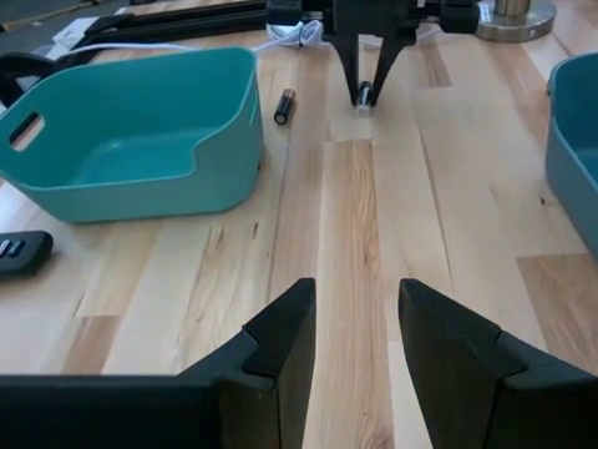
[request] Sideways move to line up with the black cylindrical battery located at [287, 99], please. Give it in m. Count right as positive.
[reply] -0.048
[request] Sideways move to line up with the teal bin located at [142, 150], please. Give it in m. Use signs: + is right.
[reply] -0.191
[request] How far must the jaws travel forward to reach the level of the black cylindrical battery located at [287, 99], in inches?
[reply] 13.3
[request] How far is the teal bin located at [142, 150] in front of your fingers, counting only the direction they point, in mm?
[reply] 308
